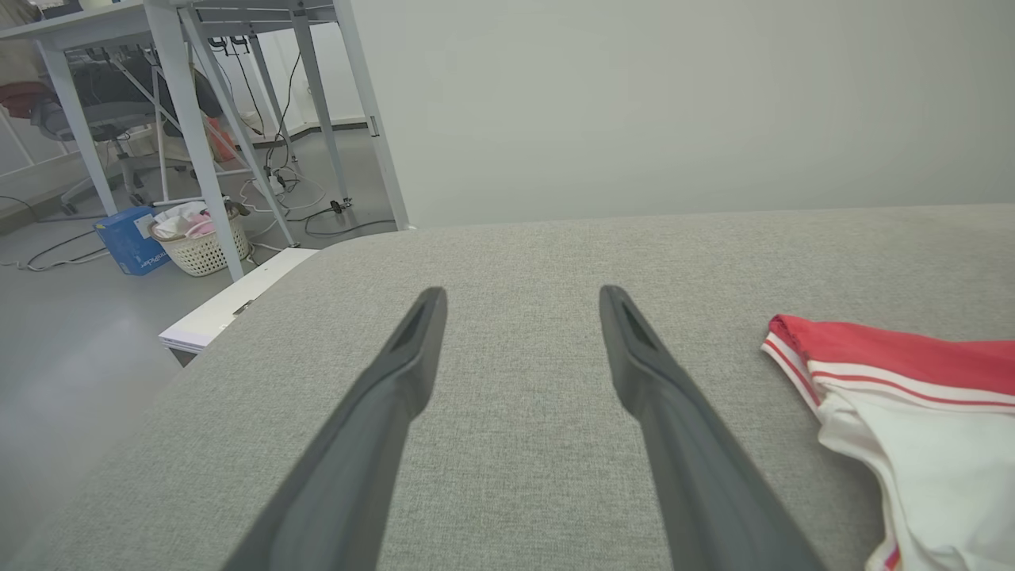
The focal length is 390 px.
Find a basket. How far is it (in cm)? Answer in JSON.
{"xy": [195, 252], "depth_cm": 120.4}
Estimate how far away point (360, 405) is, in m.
0.07
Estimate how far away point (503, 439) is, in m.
0.23
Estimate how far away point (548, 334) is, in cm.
29.0
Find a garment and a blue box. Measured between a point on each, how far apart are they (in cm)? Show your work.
Garment: at (907, 393), depth ≈ 19.4 cm
Blue box: at (139, 254), depth ≈ 131.6 cm
Offset across the image ≈ 151.8 cm
Depth offset = 131.6 - 19.4 = 112.2 cm
Total distance = sqrt(offset across the image^2 + depth offset^2) = sqrt(151.8^2 + 112.2^2) = 188.8 cm
